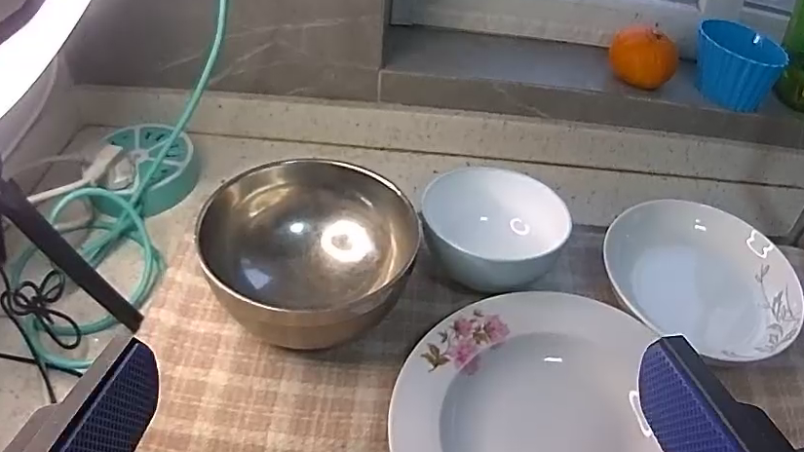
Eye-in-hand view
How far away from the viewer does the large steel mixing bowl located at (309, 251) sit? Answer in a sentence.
Its depth is about 41.1cm.
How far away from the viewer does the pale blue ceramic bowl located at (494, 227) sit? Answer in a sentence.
Its depth is about 45.7cm.
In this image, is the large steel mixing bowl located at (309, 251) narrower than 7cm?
no
